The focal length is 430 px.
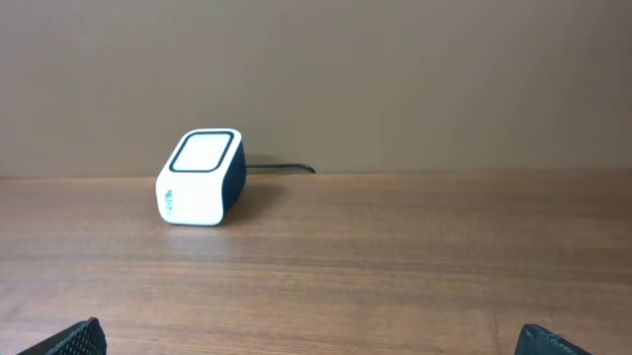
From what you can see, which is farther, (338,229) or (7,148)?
(7,148)

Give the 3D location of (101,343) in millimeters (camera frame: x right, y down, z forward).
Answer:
(-48, 37, 93)

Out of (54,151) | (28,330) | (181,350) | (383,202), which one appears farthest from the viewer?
(54,151)

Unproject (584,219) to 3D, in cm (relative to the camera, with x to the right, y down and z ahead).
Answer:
(29.4, 4.6, 46.6)

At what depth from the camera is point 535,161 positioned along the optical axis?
0.590 m

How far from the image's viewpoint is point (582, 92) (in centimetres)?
54.2

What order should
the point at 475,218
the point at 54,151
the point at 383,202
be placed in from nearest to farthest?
1. the point at 475,218
2. the point at 383,202
3. the point at 54,151

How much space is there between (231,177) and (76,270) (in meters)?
0.202

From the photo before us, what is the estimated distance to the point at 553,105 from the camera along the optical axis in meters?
0.555

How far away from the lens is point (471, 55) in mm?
543

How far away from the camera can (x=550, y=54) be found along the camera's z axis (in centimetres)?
52.9

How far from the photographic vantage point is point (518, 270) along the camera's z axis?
1.300ft

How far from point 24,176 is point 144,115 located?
282mm

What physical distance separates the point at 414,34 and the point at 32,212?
1.930ft

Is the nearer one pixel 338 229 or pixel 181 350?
pixel 181 350

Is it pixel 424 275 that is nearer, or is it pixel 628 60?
pixel 424 275

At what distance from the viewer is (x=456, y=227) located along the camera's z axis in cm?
47.5

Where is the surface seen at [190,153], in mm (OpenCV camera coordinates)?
(-162, -30, 549)

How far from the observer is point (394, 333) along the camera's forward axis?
0.338m

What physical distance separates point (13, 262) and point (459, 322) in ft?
1.613

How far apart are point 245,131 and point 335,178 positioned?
0.151 m

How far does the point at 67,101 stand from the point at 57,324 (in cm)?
40.7

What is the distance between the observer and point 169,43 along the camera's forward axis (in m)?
0.595
